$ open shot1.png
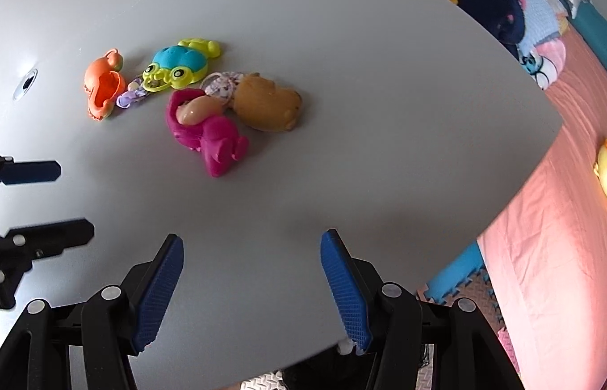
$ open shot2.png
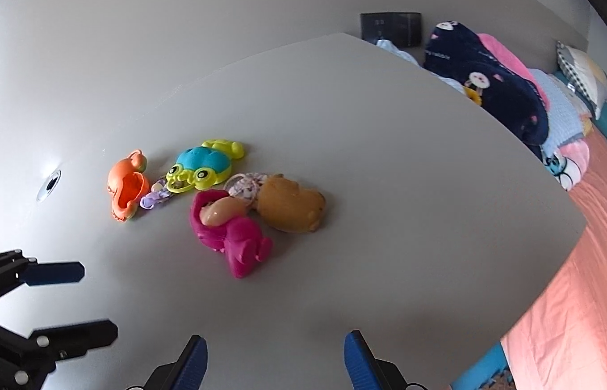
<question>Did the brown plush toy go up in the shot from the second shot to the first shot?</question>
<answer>Yes.</answer>
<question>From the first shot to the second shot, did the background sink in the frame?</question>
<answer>Yes.</answer>
